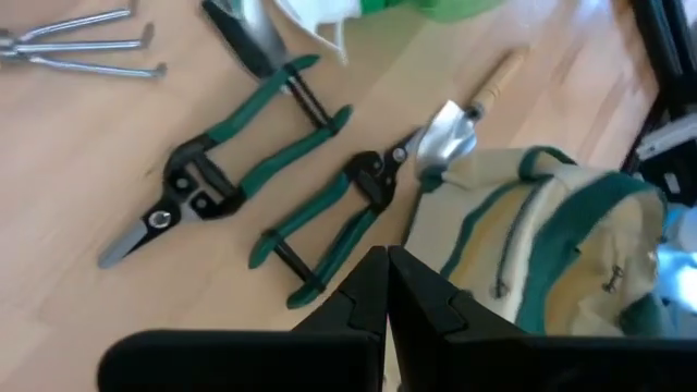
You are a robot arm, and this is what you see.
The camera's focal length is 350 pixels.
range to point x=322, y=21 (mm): 219
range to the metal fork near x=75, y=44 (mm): 167
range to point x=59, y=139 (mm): 168
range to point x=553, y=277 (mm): 187
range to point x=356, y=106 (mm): 250
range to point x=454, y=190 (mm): 241
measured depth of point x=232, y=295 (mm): 216
